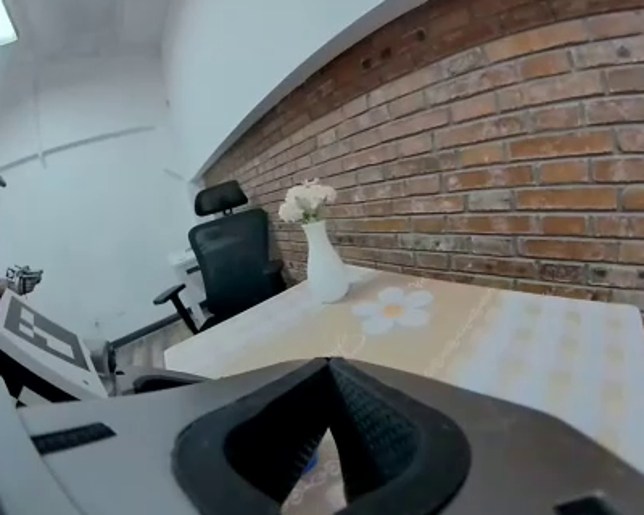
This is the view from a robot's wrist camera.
Seen from the camera, the point at (467, 153) lies at a depth of 21 inches.
Ranking the point at (383, 308) and the point at (340, 219) by depth, the farther comes out as the point at (340, 219).
The picture puts the point at (421, 144) at a depth of 24 inches.
From where the picture was taken, the point at (290, 208) is about 22 inches away.
Measured from the camera, the point at (374, 42) is 22 inches away.
